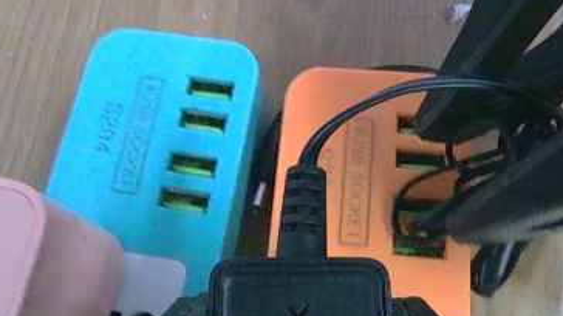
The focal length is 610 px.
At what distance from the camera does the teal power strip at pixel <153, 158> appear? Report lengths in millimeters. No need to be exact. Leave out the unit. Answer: 157
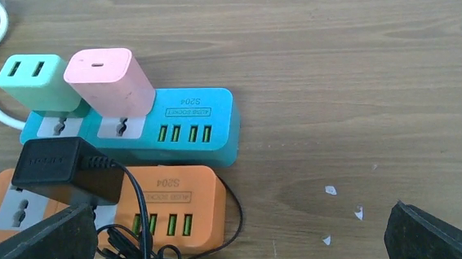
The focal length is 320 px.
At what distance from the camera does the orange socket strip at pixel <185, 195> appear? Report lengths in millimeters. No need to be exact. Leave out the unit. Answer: 192
